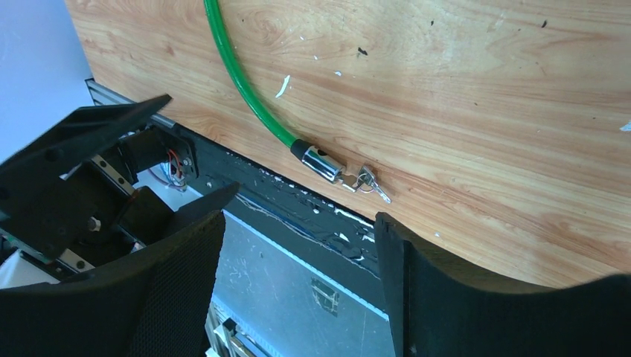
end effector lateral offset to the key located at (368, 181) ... 5.8 centimeters to the right
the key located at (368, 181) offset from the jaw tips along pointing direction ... 10.8 centimeters
